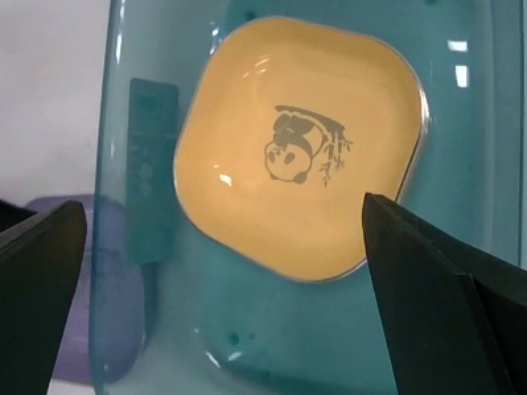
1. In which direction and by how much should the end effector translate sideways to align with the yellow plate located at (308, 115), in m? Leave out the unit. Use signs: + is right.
+0.049
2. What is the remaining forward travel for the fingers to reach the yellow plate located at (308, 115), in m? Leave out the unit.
0.147
